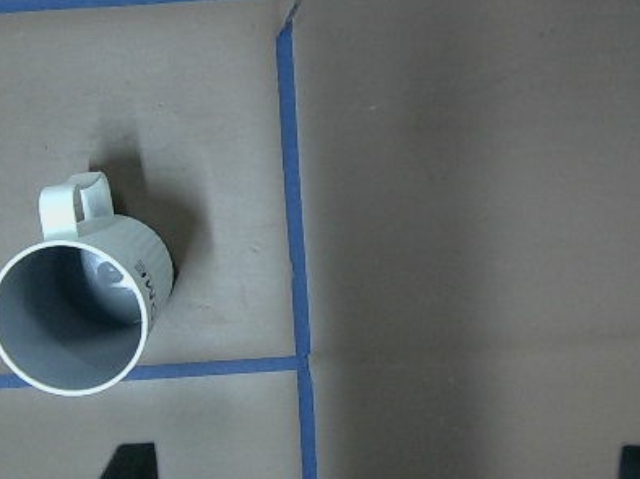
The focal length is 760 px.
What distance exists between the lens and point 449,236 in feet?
1.569

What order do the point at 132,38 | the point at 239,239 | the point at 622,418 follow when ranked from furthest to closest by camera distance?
the point at 622,418, the point at 239,239, the point at 132,38

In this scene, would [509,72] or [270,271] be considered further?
[270,271]

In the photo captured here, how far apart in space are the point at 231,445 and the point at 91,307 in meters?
0.132

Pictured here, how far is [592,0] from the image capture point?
1.451ft

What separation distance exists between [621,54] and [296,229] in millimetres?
222

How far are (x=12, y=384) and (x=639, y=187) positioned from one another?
422 millimetres

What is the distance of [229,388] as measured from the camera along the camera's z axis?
50.5 centimetres

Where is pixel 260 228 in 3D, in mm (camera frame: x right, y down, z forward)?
(-37, -7, 476)

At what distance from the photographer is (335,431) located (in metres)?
0.513

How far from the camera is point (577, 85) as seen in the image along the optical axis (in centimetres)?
45.5

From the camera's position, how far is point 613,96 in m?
0.457

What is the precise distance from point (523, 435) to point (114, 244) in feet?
0.977

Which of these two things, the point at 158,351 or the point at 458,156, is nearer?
the point at 458,156

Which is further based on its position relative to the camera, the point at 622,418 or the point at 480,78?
the point at 622,418

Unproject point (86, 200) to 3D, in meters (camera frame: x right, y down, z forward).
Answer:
(-0.136, -0.023, 0.442)

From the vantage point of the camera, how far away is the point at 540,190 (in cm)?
47.1

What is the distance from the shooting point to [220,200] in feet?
1.547

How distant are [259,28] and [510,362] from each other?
267 millimetres

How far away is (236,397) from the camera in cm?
50.6

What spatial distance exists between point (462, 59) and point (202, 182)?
174 millimetres

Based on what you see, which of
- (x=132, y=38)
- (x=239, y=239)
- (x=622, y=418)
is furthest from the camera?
(x=622, y=418)

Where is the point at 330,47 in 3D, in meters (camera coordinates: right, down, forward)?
(0.006, -0.114, 0.448)
